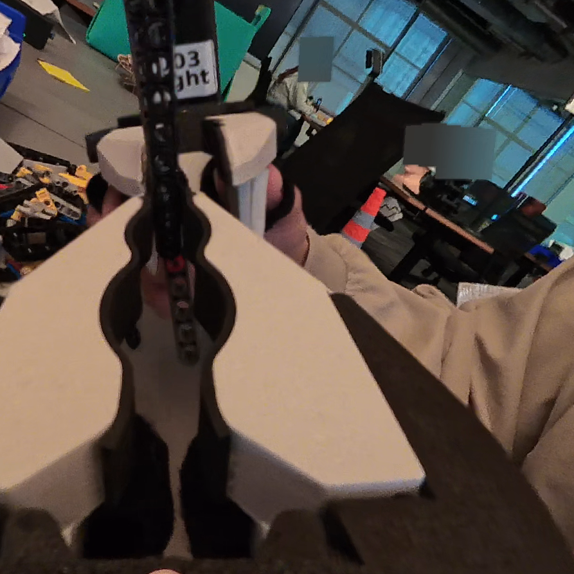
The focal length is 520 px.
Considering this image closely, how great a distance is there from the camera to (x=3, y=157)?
36.5cm

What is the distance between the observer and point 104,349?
8.0cm

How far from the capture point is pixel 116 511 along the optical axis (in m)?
0.229

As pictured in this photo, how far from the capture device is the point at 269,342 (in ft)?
0.287

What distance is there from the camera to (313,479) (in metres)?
0.069
